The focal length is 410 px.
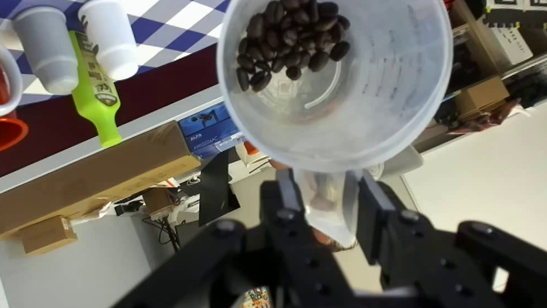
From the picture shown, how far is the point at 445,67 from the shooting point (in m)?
0.15

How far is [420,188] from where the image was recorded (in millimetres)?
2953

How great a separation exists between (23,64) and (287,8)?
342 mm

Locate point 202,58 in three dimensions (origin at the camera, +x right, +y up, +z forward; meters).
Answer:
(-0.134, 0.181, 0.763)

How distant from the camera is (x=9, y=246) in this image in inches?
39.97

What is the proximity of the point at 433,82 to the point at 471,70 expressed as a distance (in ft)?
8.24

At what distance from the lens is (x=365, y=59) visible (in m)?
0.18

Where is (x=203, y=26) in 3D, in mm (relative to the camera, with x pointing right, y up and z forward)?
(-83, 151, 477)

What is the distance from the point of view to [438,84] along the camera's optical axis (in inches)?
5.93

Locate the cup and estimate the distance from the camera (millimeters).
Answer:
(360, 87), 183 millimeters

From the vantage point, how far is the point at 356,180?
0.16 meters

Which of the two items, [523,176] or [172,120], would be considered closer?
[172,120]

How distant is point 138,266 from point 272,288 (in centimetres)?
192.1

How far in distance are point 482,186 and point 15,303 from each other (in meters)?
2.86

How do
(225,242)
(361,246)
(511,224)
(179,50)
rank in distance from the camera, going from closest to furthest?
(225,242) < (361,246) < (179,50) < (511,224)

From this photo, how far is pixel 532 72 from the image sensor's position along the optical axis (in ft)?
7.57

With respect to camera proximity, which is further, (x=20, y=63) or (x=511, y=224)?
(x=511, y=224)

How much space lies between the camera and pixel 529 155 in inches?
115.13
